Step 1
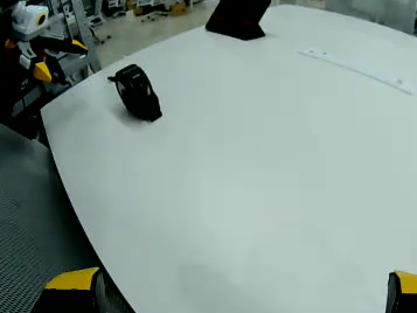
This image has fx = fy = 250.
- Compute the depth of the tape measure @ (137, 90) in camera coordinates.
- 393mm
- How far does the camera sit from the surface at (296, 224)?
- 234mm
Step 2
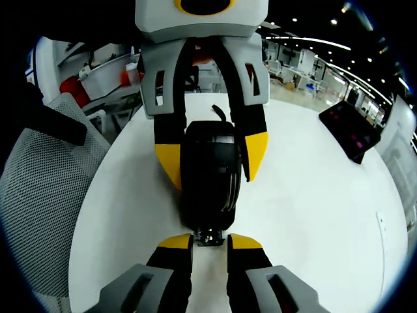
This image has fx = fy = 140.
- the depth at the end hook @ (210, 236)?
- 118mm
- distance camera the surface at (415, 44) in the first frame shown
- 516mm
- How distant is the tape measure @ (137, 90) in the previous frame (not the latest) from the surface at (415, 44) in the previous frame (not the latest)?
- 806mm
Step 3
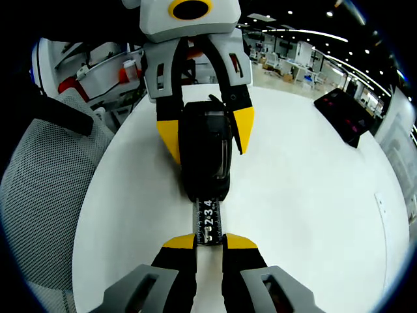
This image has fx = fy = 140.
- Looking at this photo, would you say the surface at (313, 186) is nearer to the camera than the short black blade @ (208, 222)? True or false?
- false
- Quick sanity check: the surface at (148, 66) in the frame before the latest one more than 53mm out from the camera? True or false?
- true
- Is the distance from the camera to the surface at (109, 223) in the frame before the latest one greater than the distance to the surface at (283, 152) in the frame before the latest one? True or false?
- false
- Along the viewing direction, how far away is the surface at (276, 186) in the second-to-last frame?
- 166mm
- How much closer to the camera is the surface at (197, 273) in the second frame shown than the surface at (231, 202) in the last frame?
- 45mm
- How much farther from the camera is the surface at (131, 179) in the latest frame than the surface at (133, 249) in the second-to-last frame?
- 54mm
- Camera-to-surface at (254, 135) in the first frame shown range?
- 335mm
